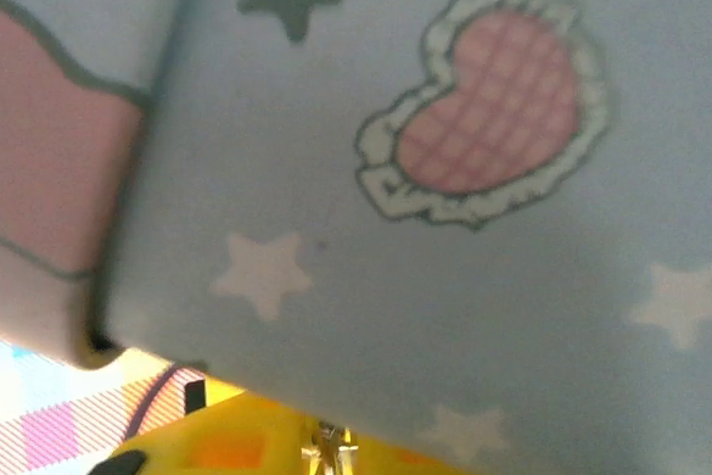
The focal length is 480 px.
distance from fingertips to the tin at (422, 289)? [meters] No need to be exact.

0.05

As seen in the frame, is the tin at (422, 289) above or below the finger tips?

above

